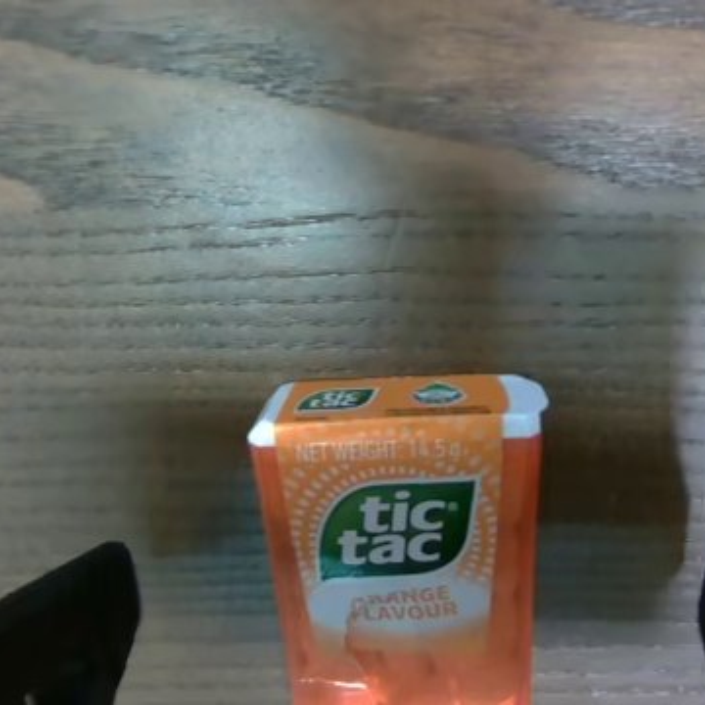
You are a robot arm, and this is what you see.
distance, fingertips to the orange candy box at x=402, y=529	0.017 metres
